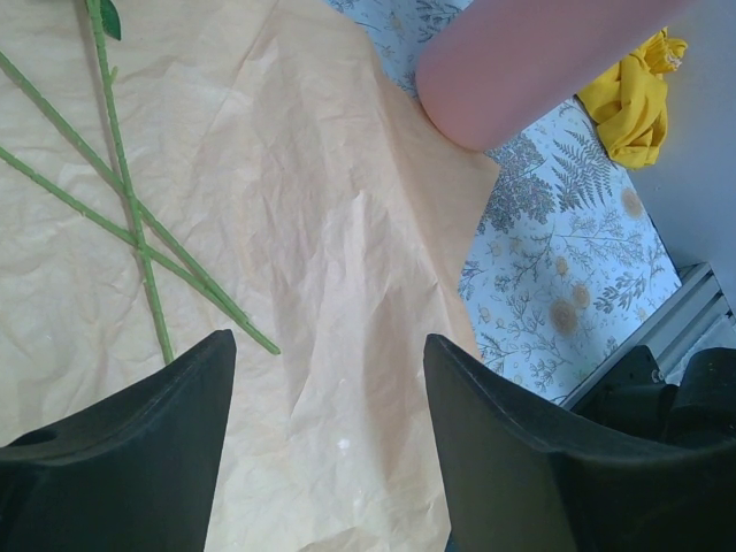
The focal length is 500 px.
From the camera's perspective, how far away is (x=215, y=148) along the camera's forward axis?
358mm

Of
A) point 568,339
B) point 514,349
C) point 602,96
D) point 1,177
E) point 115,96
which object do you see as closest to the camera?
point 1,177

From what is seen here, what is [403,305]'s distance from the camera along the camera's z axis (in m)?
0.36

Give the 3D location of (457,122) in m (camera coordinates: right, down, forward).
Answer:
(0.081, -0.141, 0.461)

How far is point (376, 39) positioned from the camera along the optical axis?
474mm

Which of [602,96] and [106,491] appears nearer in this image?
[106,491]

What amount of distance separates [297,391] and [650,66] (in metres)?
0.58

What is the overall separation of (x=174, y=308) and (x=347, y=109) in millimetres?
206

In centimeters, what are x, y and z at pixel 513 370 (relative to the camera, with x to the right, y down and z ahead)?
(13.3, 8.7, 46.1)

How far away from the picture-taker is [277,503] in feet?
1.05

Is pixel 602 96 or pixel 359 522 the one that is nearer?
pixel 359 522

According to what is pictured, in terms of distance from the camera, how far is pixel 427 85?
0.46 meters

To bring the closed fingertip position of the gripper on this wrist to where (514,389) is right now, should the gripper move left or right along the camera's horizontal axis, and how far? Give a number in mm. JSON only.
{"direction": "right", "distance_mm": 40}

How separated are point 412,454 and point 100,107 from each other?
0.32 metres

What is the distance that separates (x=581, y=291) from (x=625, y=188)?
0.18 m

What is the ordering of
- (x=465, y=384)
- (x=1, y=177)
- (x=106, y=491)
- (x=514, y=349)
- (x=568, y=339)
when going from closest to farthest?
(x=106, y=491) < (x=465, y=384) < (x=1, y=177) < (x=514, y=349) < (x=568, y=339)

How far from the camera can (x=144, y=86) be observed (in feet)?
1.12

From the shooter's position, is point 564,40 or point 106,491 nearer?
point 106,491

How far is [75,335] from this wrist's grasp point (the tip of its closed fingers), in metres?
0.21

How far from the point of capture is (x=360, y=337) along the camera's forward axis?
364mm

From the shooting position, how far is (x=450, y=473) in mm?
118

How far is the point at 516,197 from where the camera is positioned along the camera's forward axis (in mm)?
521

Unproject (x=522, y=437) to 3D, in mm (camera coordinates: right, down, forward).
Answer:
(23, 24, 75)

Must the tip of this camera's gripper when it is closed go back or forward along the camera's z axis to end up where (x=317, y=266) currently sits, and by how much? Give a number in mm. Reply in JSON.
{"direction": "forward", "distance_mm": 211}

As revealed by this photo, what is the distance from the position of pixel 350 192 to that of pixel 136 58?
0.18 m

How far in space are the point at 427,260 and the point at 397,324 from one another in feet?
0.17

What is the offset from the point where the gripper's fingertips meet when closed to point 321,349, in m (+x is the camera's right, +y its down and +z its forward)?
(-0.023, 0.032, 0.206)
